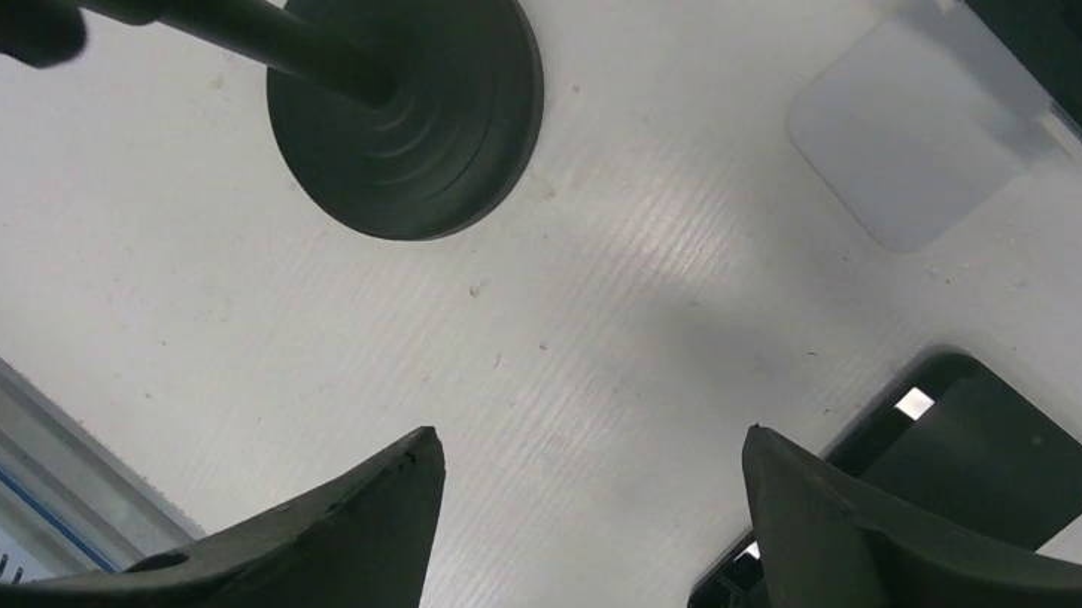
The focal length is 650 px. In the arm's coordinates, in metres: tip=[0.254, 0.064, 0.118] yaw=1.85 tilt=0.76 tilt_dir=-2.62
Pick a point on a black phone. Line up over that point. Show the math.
Black phone: pixel (953, 443)
Going straight down, the gripper lands at: (659, 369)
Gap right in the image ≈ 0.104 m
Gap up in the image ≈ -0.022 m
Image right, in the arm's axes = (cos(yaw), sin(yaw)) = (cos(1.85), sin(1.85)) = (-0.276, 0.961)
Image up, in the arm's axes = (-sin(yaw), cos(yaw)) = (-0.961, -0.276)
Move = gap right × image right + gap up × image up = 0.104 × (-0.276, 0.961) + (-0.022) × (-0.961, -0.276) = (-0.008, 0.106) m
Goal = tip + move = (0.254, 0.064) + (-0.008, 0.106) = (0.246, 0.170) m
Length of the move = √((-0.008)² + 0.106²) = 0.106 m
Lined up already (within 0.02 m)? 0.106 ≥ 0.02, so no
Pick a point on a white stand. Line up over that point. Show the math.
White stand: pixel (921, 122)
Going straight down, the gripper lands at: (659, 369)
Gap right in the image ≈ 0.087 m
Gap up in the image ≈ 0.086 m
Image right, in the arm's axes = (cos(yaw), sin(yaw)) = (cos(1.85), sin(1.85)) = (-0.276, 0.961)
Image up, in the arm's axes = (-sin(yaw), cos(yaw)) = (-0.961, -0.276)
Move = gap right × image right + gap up × image up = 0.087 × (-0.276, 0.961) + 0.086 × (-0.961, -0.276) = (-0.107, 0.060) m
Goal = tip + move = (0.254, 0.064) + (-0.107, 0.060) = (0.147, 0.124) m
Length of the move = √((-0.107)² + 0.060²) = 0.123 m
Lined up already (within 0.02 m)? 0.123 ≥ 0.02, so no
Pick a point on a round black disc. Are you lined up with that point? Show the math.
Round black disc: pixel (407, 167)
Going straight down, the gripper lands at: (659, 369)
Gap right in the image ≈ -0.094 m
Gap up in the image ≈ 0.078 m
Image right, in the arm's axes = (cos(yaw), sin(yaw)) = (cos(1.85), sin(1.85)) = (-0.276, 0.961)
Image up, in the arm's axes = (-sin(yaw), cos(yaw)) = (-0.961, -0.276)
Move = gap right × image right + gap up × image up = -0.094 × (-0.276, 0.961) + 0.078 × (-0.961, -0.276) = (-0.049, -0.112) m
Goal = tip + move = (0.254, 0.064) + (-0.049, -0.112) = (0.205, -0.048) m
Length of the move = √((-0.049)² + (-0.112)²) = 0.122 m
Lined up (within 0.02 m)? 0.122 ≥ 0.02, so no
